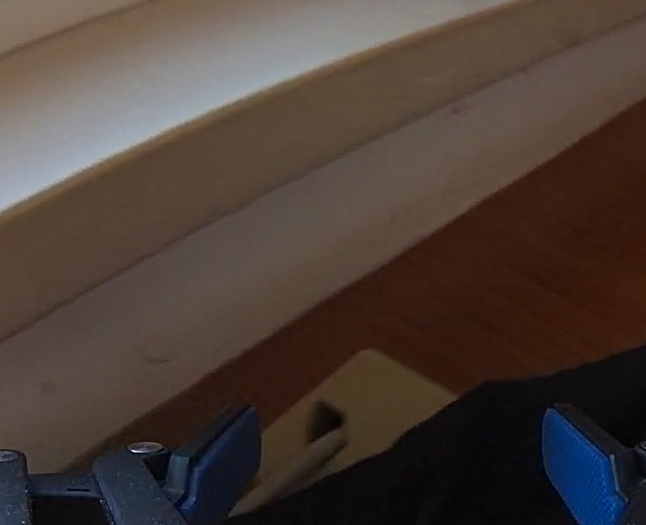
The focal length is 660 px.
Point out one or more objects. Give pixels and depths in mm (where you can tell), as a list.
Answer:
- window sill (212,112)
- beige card (353,404): 215 mm

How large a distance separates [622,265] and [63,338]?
21.6 cm

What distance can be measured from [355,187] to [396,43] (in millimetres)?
78

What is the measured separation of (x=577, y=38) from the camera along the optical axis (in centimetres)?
22.9

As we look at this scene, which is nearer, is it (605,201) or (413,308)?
(413,308)

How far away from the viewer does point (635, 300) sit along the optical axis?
23.9 cm

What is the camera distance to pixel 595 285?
24.9cm

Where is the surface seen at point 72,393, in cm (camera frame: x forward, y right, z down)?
(19.4, -7.9, 4.1)

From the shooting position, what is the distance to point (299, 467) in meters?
0.196

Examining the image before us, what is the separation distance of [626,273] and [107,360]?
20.1 centimetres

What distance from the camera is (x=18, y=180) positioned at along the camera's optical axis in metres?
0.131

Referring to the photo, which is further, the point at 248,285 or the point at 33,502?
the point at 248,285

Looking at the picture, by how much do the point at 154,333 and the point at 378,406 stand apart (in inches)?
3.01

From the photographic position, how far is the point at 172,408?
219mm

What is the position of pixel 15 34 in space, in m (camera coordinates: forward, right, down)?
(0.217, -0.117, -0.082)

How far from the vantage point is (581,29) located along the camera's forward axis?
0.229 m

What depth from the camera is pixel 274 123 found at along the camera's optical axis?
15.5cm

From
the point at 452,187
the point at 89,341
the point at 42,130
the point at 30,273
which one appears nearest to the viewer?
the point at 30,273
